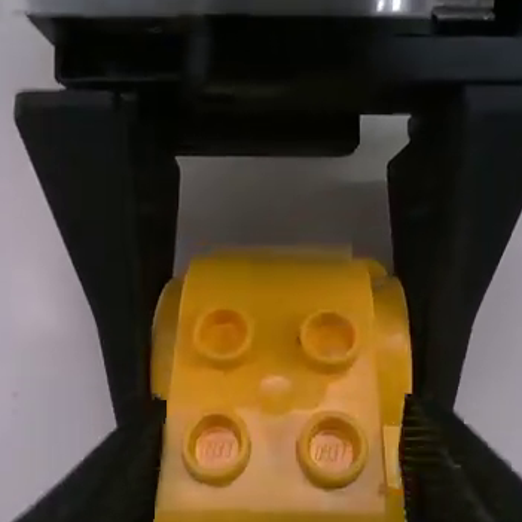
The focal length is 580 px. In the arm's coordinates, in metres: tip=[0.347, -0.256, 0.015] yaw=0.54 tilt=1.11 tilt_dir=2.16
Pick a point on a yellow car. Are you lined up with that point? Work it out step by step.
Yellow car: pixel (274, 357)
Going straight down, the gripper lands at: (289, 425)
Gap right in the picture ≈ -0.001 m
Gap up in the picture ≈ 0.006 m
Picture right, in the arm's axes = (cos(yaw), sin(yaw)) = (cos(0.54), sin(0.54)) = (0.858, 0.514)
Picture up, in the arm's axes = (-sin(yaw), cos(yaw)) = (-0.514, 0.858)
Move = gap right × picture right + gap up × picture up = -0.001 × (0.858, 0.514) + 0.006 × (-0.514, 0.858) = (-0.004, 0.005) m
New position = tip + move = (0.347, -0.256) + (-0.004, 0.005) = (0.343, -0.251) m
Distance to move = √((-0.004)² + 0.005²) = 0.006 m
Lined up (within 0.02 m)? 0.006 < 0.02, so yes
